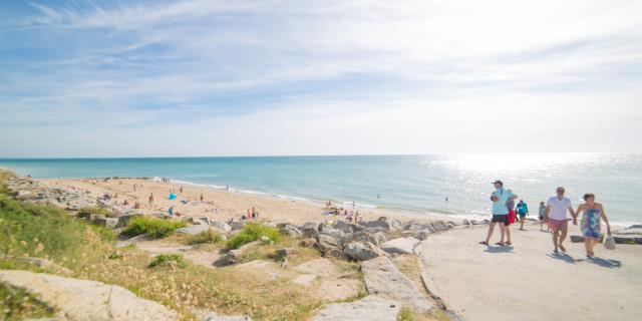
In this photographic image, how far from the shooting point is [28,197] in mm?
15031

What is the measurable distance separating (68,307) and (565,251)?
11.3m

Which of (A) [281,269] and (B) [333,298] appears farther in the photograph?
(A) [281,269]

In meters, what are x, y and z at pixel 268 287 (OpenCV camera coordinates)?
(-1.01, 2.43, 5.97)

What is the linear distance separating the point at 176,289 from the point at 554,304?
663 cm

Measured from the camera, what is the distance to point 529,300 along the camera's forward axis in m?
5.75

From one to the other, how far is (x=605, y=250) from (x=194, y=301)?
11133 mm

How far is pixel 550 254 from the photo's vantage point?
8.80 metres

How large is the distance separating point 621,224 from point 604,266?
2982 centimetres

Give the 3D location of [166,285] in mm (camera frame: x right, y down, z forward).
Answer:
(-2588, 2085, 5215)

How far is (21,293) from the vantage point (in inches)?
109

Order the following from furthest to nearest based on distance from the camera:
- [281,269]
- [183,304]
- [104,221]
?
[104,221], [281,269], [183,304]

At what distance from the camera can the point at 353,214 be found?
113 ft

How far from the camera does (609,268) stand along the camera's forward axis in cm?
756

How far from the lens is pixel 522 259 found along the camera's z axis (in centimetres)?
828

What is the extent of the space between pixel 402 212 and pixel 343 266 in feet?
102

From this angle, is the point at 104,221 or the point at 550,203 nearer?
the point at 550,203

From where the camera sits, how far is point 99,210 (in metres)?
13.6

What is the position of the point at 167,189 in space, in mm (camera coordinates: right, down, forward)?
(-26546, 4929, 53844)

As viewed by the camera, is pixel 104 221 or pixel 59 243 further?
pixel 104 221

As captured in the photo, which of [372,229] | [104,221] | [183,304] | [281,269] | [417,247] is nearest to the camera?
[183,304]

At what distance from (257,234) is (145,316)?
21.9 ft

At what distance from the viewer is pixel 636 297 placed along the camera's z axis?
5926 mm
